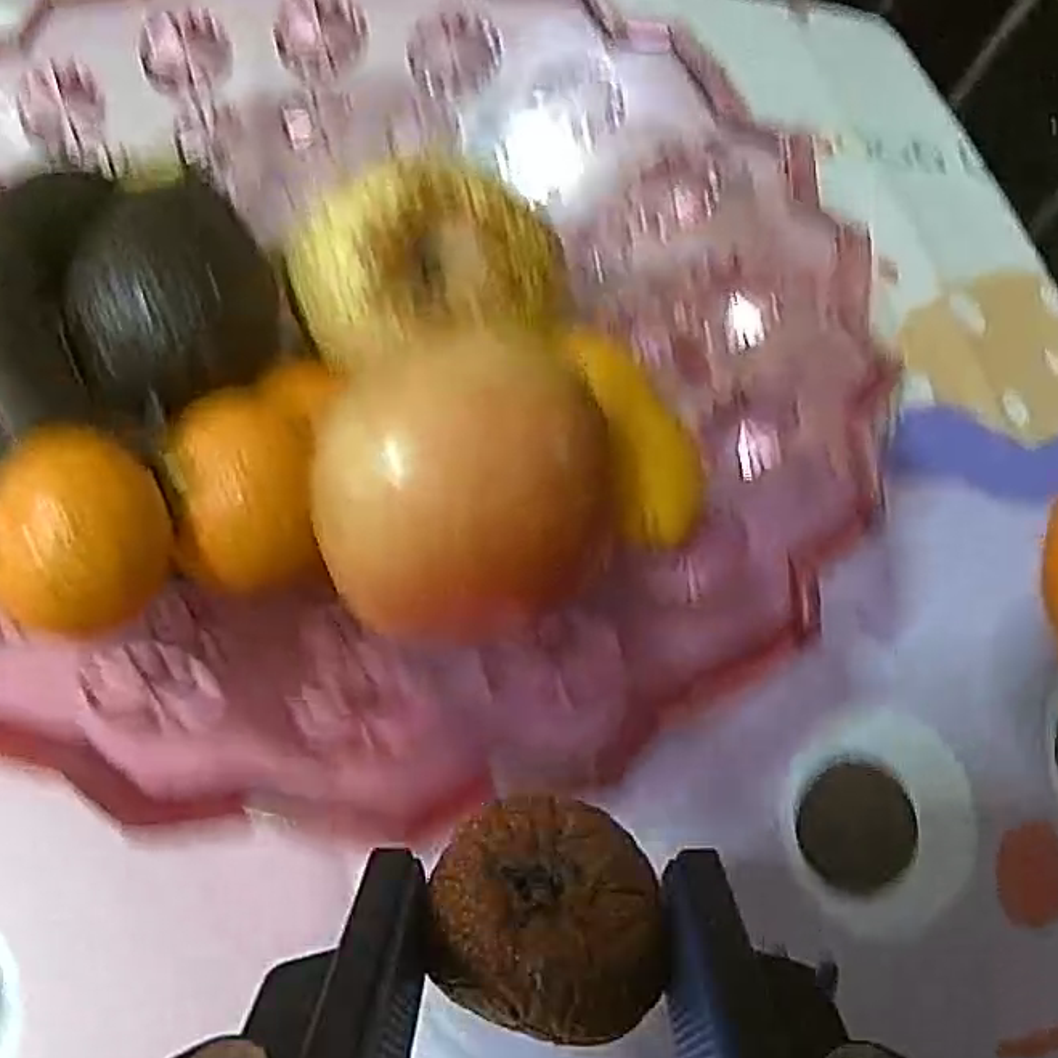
Is it untrue that the small orange at [73, 548] is not right of the red apple?
(A) no (B) yes
Answer: A
At the same distance, could all of the pink plate at [313, 55] be captured in a frame sized to just contain the small orange at [73, 548]?
(A) no (B) yes
Answer: A
With image x growing to the right, if the target is the red apple and the gripper is at the small orange at [73, 548], is the error (target x minus gripper x) positive or negative?
(A) negative (B) positive
Answer: B
Would a photo of the red apple taken from the same distance as one of the pink plate at [313, 55] show it smaller?
(A) yes (B) no
Answer: A
